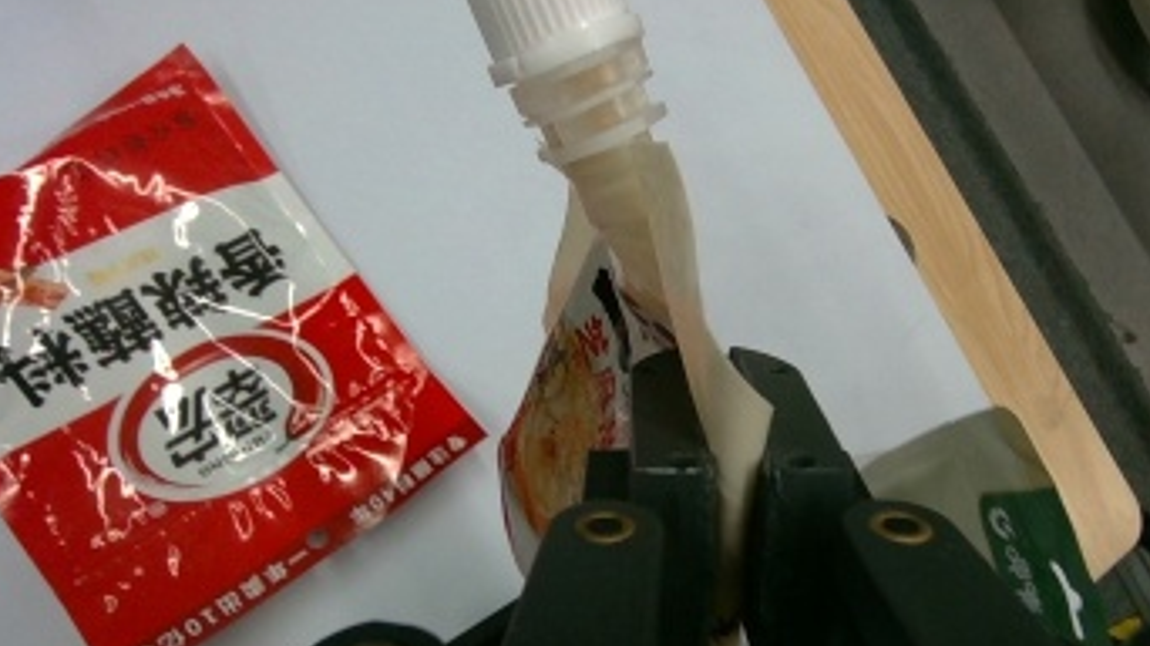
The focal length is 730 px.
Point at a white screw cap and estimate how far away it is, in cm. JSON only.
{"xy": [553, 15], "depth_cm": 8.0}
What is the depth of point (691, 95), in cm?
42.6
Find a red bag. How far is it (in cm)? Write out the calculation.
Location: (196, 408)
Edge pixels: (34, 160), (305, 569)
Size in the image = √((305 - 34)² + (569 - 160)²) = 491 px
True size ≈ 19.3 cm
Distance from the camera = focal length × true size / size in the image = 730 × 19.3 / 491 = 28.7 cm
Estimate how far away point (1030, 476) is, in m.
0.233
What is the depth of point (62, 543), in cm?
26.4
